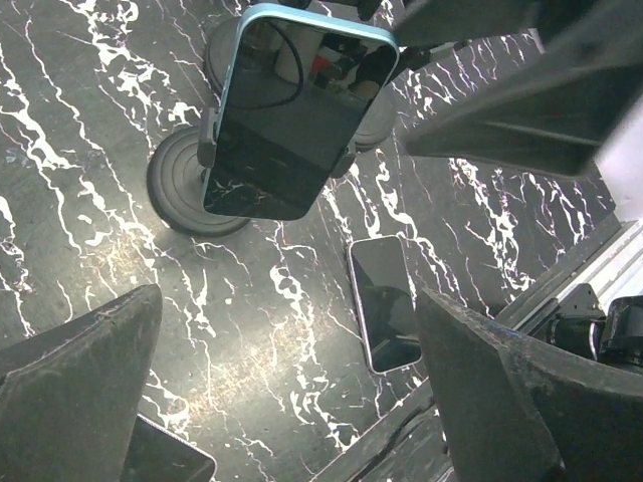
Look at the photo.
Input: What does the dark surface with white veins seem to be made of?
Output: It looks like black marble, or a material printed to look like it.
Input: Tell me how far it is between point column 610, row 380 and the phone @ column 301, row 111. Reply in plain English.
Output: Somewhere around 17.3 cm.
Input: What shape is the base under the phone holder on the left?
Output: Round, like a disc.
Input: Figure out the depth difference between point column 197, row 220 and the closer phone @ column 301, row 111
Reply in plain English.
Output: Point column 197, row 220 sits 19.5 cm further back.
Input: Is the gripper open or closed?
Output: It's open.
